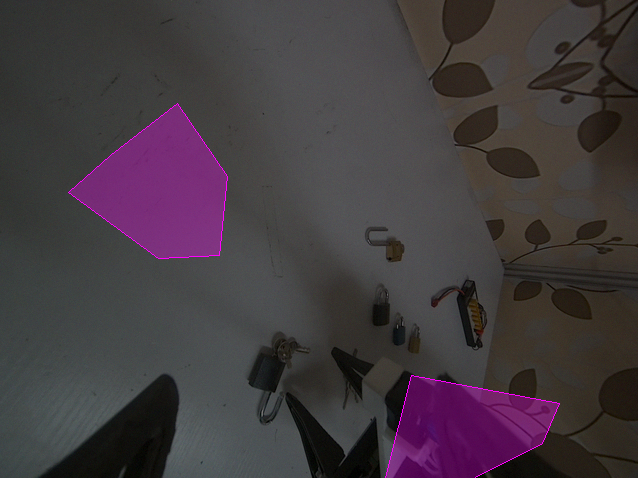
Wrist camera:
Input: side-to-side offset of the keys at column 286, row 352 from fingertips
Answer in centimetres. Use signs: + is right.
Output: -2.0
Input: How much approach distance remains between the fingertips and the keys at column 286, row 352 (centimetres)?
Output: 13.9
